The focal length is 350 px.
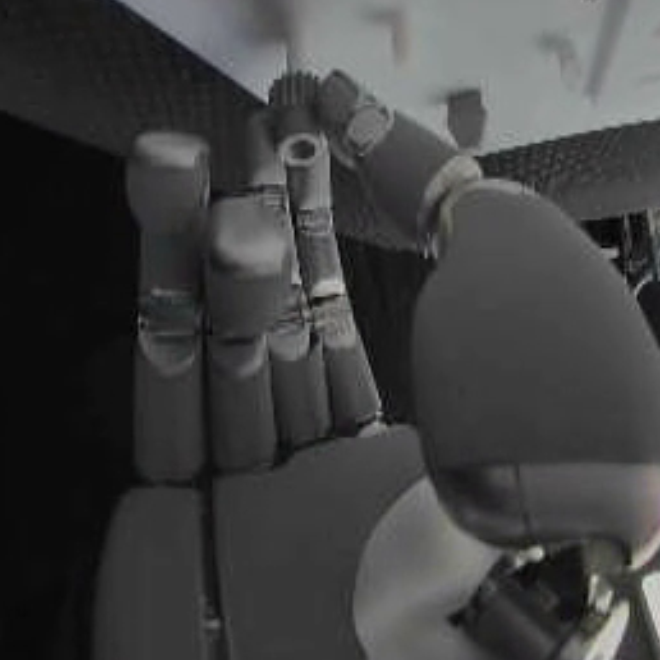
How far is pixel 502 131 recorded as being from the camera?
182mm

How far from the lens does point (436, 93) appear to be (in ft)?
0.475

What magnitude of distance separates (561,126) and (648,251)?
1.134 m

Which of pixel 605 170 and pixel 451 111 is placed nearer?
pixel 451 111

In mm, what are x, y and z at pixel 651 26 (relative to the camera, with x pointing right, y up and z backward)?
(123, 88, -70)

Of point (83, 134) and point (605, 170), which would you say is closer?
point (83, 134)

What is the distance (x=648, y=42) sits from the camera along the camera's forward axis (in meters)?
0.079

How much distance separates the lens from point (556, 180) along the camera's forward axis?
0.280 m

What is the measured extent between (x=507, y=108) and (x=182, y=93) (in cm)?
17.3

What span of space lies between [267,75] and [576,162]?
10.49 inches

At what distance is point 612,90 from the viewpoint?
0.393 ft

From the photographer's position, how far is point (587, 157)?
22.0 centimetres

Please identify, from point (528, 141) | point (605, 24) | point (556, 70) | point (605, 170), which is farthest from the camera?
point (605, 170)

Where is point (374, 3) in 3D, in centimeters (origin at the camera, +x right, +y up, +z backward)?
(1.3, 8.7, -9.2)

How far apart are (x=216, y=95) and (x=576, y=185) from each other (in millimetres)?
358

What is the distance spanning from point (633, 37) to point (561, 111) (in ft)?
0.250

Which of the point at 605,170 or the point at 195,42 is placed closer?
the point at 195,42

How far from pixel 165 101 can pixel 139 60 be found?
33 mm

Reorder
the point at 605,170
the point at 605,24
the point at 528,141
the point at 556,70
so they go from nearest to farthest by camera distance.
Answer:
the point at 605,24 → the point at 556,70 → the point at 528,141 → the point at 605,170

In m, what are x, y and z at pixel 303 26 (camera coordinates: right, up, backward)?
(-0.013, 0.086, -0.104)

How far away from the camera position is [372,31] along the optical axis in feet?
0.346

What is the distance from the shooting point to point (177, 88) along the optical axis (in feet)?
0.452

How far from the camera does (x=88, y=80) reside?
12.1 centimetres
